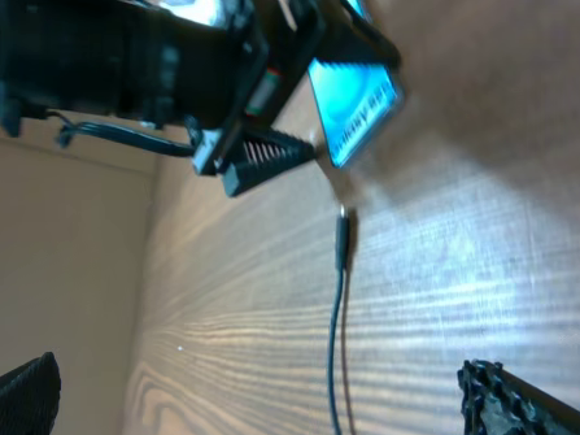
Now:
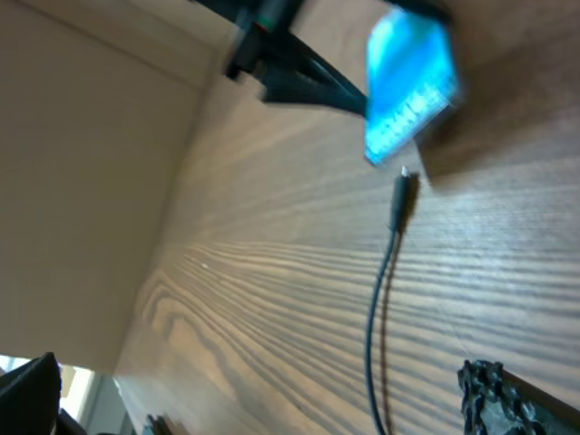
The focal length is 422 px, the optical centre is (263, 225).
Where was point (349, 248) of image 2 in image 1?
[297, 306]
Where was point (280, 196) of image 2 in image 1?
[233, 266]
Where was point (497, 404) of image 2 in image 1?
on the gripper
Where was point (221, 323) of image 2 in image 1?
[202, 405]
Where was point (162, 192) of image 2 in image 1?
[132, 282]
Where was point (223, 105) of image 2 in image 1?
[174, 187]
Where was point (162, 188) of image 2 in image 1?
[131, 278]
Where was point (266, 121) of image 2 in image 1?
[212, 195]
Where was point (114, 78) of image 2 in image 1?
[66, 182]
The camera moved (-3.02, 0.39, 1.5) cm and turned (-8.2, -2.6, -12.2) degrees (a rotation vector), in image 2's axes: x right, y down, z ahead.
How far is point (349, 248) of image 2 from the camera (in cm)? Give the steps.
Match in image 1: (297, 306)
Lens distortion: small
Corrected for the turn = (297, 306) rotated by (8.2, 2.6, 12.2) degrees = (304, 253)
Parallax in x = 304 - 349 = -45 px
Pixels from centre = 304 - 263 = 41 px
Depth = (focal length * move right - pixels from centre * move ahead) / parallax = (422 * (-3.02) - 41 * 1.5) / (-45) = (-1274.44 - 61.5) / (-45) = -1335.94 / (-45) = 29.7 cm
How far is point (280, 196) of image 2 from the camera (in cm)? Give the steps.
Match in image 1: (233, 266)
Lens distortion: small
Corrected for the turn = (233, 266) rotated by (8.2, 2.6, 12.2) degrees = (251, 201)
Parallax in x = 251 - 280 = -29 px
Pixels from centre = 251 - 263 = -12 px
Depth = (focal length * move right - pixels from centre * move ahead) / parallax = (422 * (-3.02) - (-12) * 1.5) / (-29) = (-1274.44 - (-18)) / (-29) = -1256.44 / (-29) = 43.3 cm
